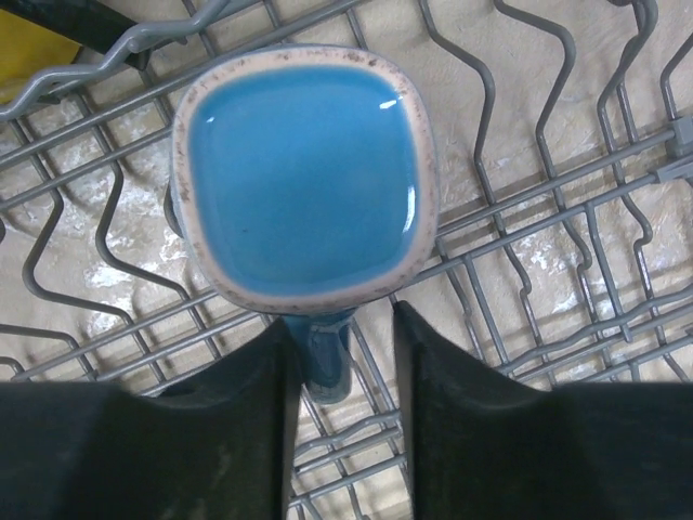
The glossy light-blue ceramic mug has a width of 0.048 metres.
The distance from the camera to the glossy light-blue ceramic mug comes out to 0.080 metres.
